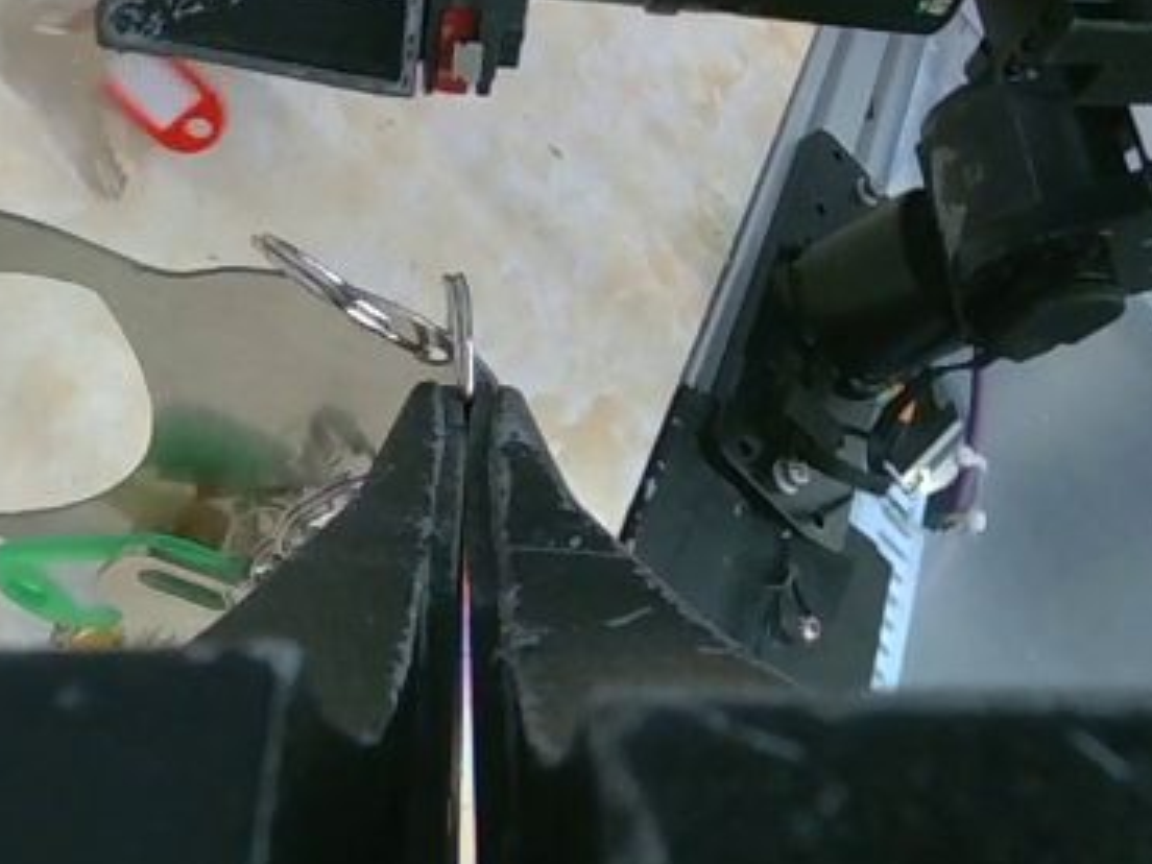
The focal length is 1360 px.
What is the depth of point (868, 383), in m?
0.50
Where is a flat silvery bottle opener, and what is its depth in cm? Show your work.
Pixel: (57, 392)
Edge pixels: (105, 533), (137, 263)
Size in the image = √((137 - 105)² + (533 - 263)²) = 272 px
Real size ≈ 7.2 cm
Distance = focal length · real size / size in the image = 1360 · 7.2 / 272 = 36.0 cm
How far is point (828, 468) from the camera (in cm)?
48.7
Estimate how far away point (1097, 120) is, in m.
0.42
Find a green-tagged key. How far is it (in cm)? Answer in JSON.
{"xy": [95, 574], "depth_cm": 31.5}
